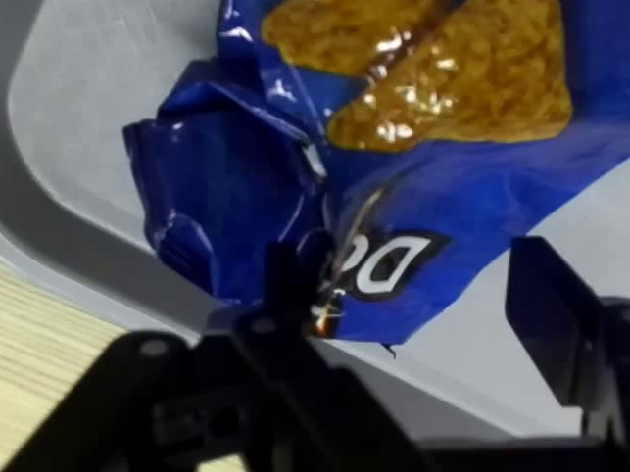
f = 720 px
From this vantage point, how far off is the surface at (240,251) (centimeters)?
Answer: I'd estimate 16.7cm.
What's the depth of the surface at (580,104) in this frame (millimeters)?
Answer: Somewhere near 140mm.
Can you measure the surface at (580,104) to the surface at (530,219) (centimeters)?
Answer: Approximately 4.6cm.
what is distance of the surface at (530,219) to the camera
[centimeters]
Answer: The surface at (530,219) sits about 18.1cm away.
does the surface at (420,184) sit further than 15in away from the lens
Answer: No.
